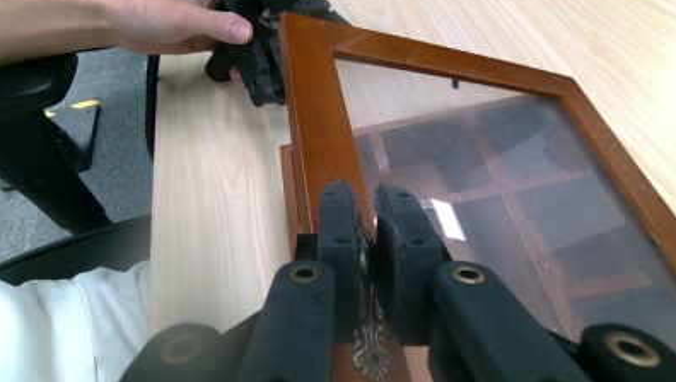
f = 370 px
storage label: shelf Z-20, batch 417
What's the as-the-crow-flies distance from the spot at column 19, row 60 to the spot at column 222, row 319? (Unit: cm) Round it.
29cm

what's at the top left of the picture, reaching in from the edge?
it's a person's hand and forearm.

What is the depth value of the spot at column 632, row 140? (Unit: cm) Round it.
28cm

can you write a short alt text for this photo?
a black gripper reaches toward a wooden box with a clear-paneled lid on a light wood table.

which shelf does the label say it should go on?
shelf Z-20

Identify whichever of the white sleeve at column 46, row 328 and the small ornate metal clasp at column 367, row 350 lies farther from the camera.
the white sleeve

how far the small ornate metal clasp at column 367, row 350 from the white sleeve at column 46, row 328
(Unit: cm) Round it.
36cm

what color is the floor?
grey

